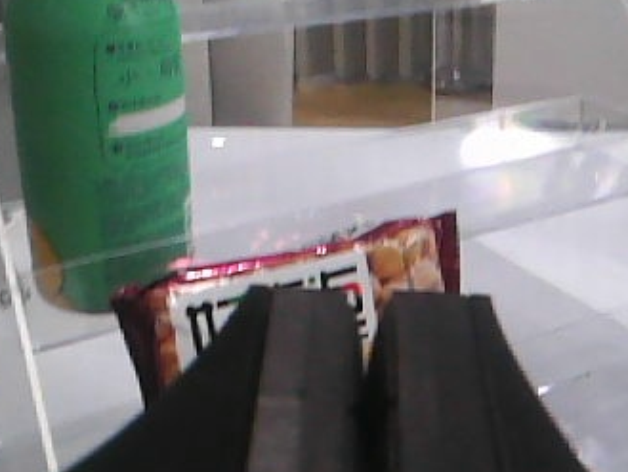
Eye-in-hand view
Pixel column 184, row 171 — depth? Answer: About 38.3 cm from the camera.
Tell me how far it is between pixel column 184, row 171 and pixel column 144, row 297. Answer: Roughly 6.6 cm in a straight line.
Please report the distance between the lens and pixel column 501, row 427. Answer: The depth is 8.8 cm.
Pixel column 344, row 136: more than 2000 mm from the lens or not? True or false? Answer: false
